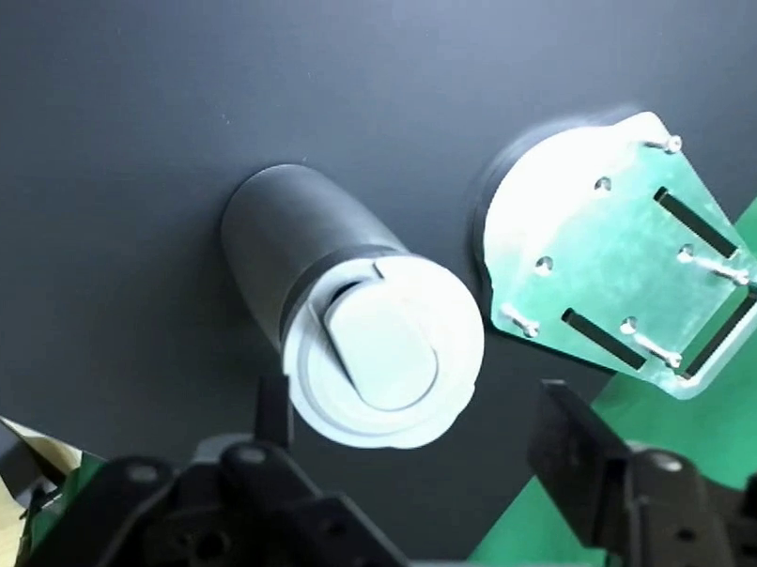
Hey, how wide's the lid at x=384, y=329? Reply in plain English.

Measured across, the lid at x=384, y=329 comes to 3.4 inches.

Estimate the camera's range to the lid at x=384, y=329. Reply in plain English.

By my estimate, the lid at x=384, y=329 is 10.8 inches from the camera.

